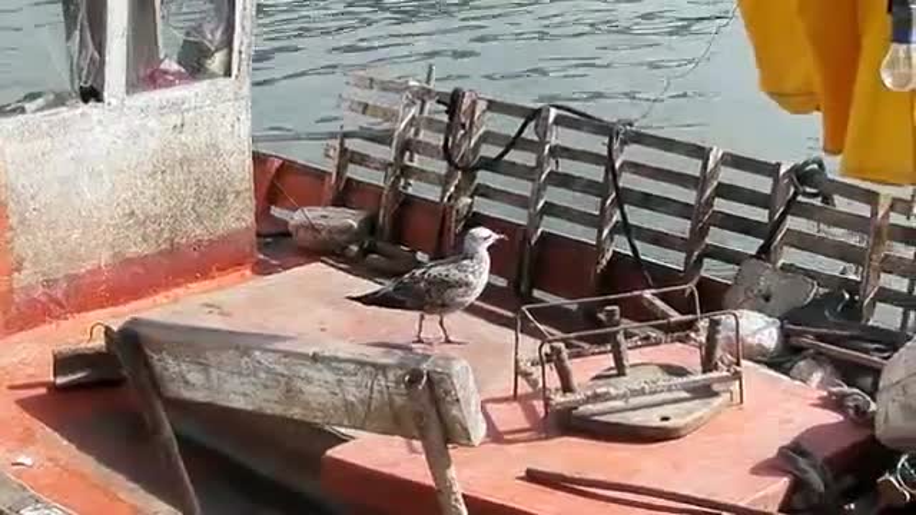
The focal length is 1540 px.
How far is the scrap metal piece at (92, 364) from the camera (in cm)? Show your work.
Endpoints: (52, 370), (119, 364)
Physical size ≈ 26.3 cm
Size in pixels = √((119 − 52)² + (370 − 364)²) = 67 px
Depth = focal length × physical size ÷ size in pixels = 1540 × 26.3 ÷ 67 = 604.5 cm
